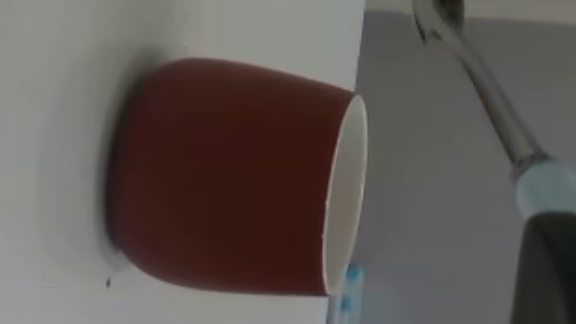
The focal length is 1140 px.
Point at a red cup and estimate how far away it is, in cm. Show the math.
Pixel: (237, 164)
Edge pixels: (217, 289), (254, 67)
Size in pixels = sqrt((254 - 217)**2 + (289 - 67)**2) = 225 px
Real size ~ 8.7 cm
Distance = focal length * real size / size in pixels = 1140 * 8.7 / 225 = 44.1 cm
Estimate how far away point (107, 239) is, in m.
0.446
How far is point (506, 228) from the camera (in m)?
1.641
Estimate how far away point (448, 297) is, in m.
1.669
